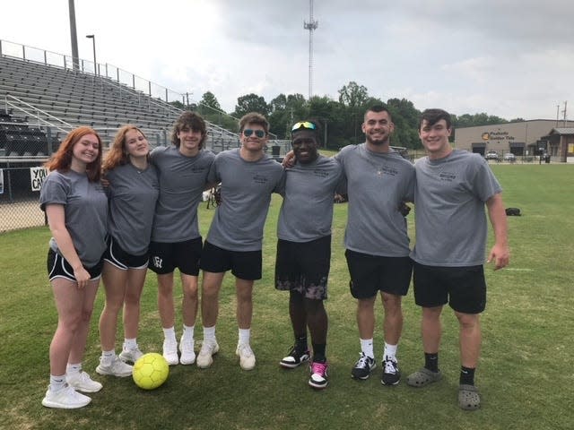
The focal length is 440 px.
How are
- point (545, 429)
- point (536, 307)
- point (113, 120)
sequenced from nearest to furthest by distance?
point (545, 429) < point (536, 307) < point (113, 120)

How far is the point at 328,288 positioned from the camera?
5.98 m

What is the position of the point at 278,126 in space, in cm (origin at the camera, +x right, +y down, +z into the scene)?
(-154, -1595, 7969)

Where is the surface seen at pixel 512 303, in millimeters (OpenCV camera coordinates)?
(2713, 1063, 5309)

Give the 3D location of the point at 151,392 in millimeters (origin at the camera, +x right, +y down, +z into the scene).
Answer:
(-1041, 1364, 3383)

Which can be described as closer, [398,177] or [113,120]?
[398,177]

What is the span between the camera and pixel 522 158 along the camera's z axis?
215 ft

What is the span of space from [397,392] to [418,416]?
31 centimetres

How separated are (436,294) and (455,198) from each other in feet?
2.47

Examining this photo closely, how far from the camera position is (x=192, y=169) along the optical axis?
12.5 feet

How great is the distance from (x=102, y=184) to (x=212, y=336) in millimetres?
1650

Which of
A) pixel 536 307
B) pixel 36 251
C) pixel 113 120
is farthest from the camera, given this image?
pixel 113 120

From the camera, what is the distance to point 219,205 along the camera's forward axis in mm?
3887

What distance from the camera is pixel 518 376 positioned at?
3578 millimetres

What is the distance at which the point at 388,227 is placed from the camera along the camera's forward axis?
348cm

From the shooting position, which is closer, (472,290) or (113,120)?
(472,290)

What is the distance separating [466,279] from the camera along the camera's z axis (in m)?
3.21

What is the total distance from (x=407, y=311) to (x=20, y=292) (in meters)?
4.84

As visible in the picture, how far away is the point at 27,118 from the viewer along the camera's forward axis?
17938 mm

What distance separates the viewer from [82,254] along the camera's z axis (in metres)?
3.06

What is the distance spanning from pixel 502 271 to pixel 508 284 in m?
0.67

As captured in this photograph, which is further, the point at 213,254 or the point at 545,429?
the point at 213,254

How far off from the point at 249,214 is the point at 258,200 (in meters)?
0.14
